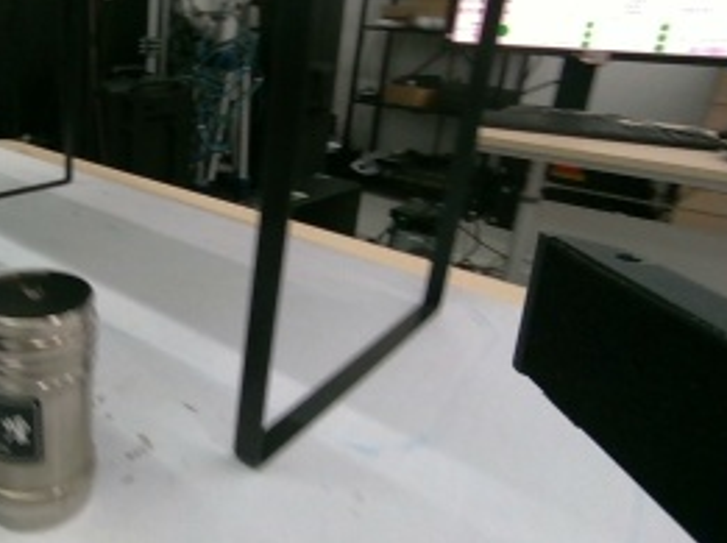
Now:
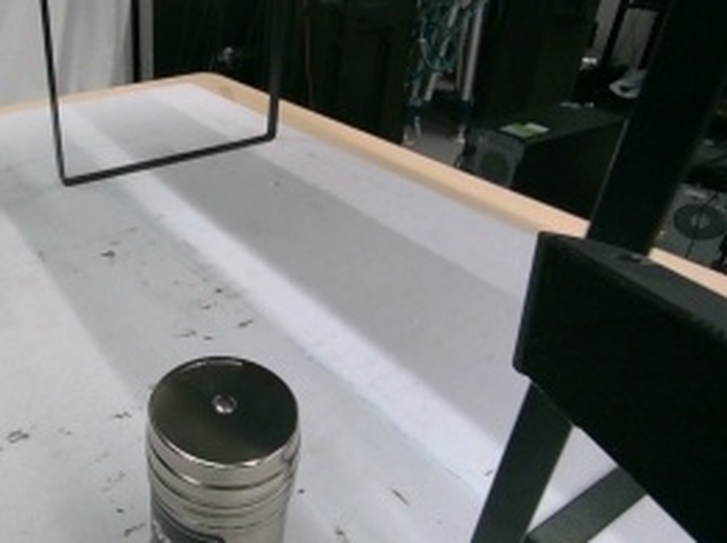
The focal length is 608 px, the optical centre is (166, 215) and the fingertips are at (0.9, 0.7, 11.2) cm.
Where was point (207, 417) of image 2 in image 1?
[20, 300]
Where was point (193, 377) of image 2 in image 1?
[6, 281]
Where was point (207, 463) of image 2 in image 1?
[21, 325]
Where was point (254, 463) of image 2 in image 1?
[60, 323]
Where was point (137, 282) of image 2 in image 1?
out of view
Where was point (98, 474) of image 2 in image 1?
out of view
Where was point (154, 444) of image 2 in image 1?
out of view
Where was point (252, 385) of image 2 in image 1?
[55, 281]
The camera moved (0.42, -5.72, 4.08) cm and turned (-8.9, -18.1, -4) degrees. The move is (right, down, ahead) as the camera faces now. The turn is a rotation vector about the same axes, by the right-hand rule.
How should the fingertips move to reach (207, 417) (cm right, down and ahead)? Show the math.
Match in image 1: (20, 300)
Lens distortion: small
Without the rotation = (20, 300) rotated by (8.9, 18.1, 4) degrees = (213, 200)
Shift in y = 200 − 417 = -217 px
Pixels from centre = 200 − 215 = -15 px
Depth = (focal length × move down − pixels from centre × move ahead) / shift = (608 × (-5.72) − (-15) × 4.08) / (-217) = (-3477.76 − (-61.2)) / (-217) = -3416.56 / (-217) = 15.7 cm
Right of the camera = (x − centre x) × depth / focal length = (207 − 166) × 15.7 / 608 = 1.1 cm
Down from the camera = (y − centre y) × depth / focal length = (417 − 215) × 15.7 / 608 = 5.2 cm
From the fingertips = (right, down, depth) − fingertips = (1.1, 5.2, 15.7) − (0.9, 0.7, 11.2) = (0.2, 4.5, 4.5) cm
Would closing now pinch that exact spot? no
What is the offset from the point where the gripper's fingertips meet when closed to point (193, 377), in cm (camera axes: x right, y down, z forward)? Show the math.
Match in image 1: (6, 281)
Lens distortion: small
Without the rotation = (6, 281) rotated by (8.9, 18.1, 4) degrees = (201, 181)
Shift in y = 181 − 377 = -196 px
Pixels from centre = 181 − 215 = -34 px
Depth = (focal length × move down − pixels from centre × move ahead) / shift = (608 × (-5.72) − (-34) × 4.08) / (-196) = (-3477.76 − (-138.72)) / (-196) = -3339.04 / (-196) = 17.0 cm
Right of the camera = (x − centre x) × depth / focal length = (193 − 166) × 17.0 / 608 = 0.8 cm
Down from the camera = (y − centre y) × depth / focal length = (377 − 215) × 17.0 / 608 = 4.5 cm
From the fingertips = (right, down, depth) − fingertips = (0.8, 4.5, 17.0) − (0.9, 0.7, 11.2) = (-0.1, 3.8, 5.8) cm
Would closing now pinch that exact spot? no
